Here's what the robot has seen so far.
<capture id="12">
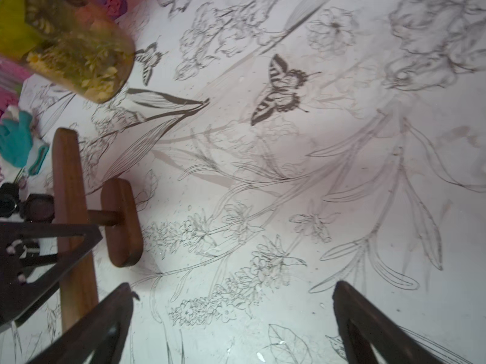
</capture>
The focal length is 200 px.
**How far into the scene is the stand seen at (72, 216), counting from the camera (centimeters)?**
22.0 cm

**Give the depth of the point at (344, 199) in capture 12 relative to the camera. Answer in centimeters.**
20.0 cm

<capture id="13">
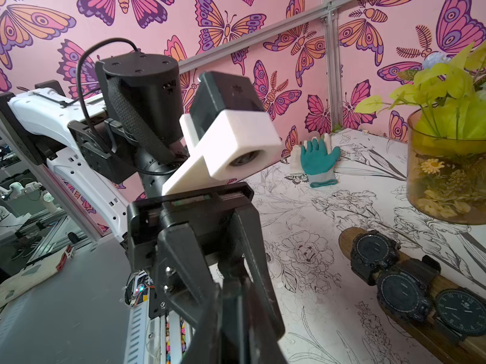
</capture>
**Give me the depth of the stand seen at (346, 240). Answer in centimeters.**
33.9 cm

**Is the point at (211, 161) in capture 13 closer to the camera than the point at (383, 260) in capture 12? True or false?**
true

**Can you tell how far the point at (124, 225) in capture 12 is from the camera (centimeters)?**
27.5 cm

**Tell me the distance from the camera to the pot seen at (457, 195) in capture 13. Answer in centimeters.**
37.5 cm

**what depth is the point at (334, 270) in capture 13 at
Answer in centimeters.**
39.4 cm

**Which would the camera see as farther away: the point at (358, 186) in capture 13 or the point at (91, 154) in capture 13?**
the point at (358, 186) in capture 13

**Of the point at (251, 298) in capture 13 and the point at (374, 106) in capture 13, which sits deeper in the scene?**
the point at (374, 106) in capture 13

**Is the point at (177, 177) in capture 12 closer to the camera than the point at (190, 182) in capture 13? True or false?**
false

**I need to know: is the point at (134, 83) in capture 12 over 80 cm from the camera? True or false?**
false

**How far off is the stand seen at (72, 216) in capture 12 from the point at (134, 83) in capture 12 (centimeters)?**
25.2 cm

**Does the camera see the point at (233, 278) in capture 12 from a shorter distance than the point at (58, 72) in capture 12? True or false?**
true

